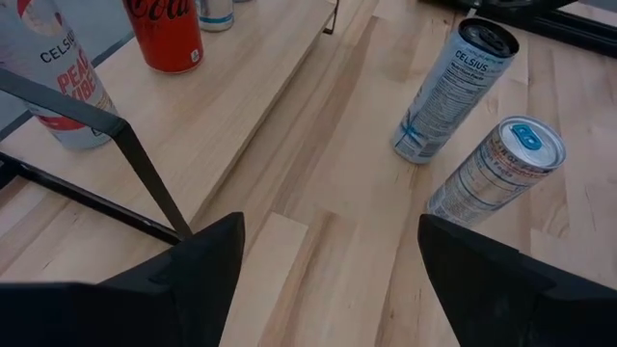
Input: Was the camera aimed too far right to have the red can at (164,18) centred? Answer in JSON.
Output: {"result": "yes"}
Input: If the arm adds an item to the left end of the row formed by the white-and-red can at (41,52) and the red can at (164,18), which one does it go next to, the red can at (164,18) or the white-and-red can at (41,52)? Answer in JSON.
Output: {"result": "the white-and-red can"}
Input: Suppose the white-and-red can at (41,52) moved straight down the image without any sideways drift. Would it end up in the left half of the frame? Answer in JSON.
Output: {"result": "yes"}
